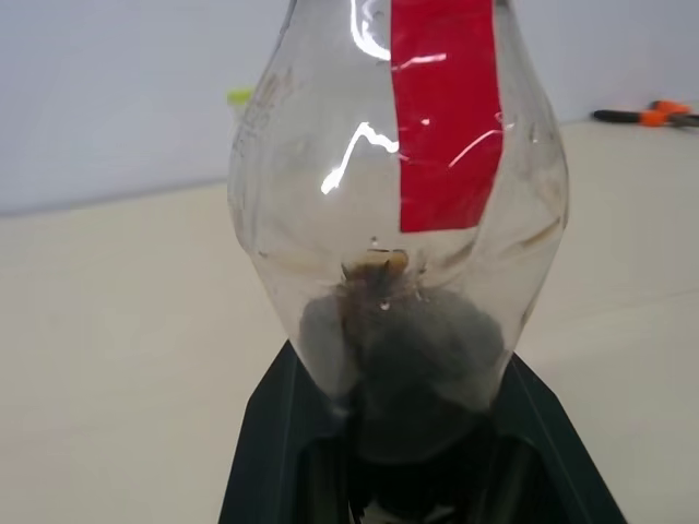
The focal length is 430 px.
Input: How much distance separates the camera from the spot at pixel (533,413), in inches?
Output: 3 inches
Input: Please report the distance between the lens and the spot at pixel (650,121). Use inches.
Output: 24 inches
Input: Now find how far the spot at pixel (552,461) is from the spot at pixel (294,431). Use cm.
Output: 4 centimeters
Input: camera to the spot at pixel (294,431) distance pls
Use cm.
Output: 6 centimeters
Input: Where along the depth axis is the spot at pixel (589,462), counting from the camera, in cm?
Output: 6 centimeters
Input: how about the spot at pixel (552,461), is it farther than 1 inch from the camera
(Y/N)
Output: Y
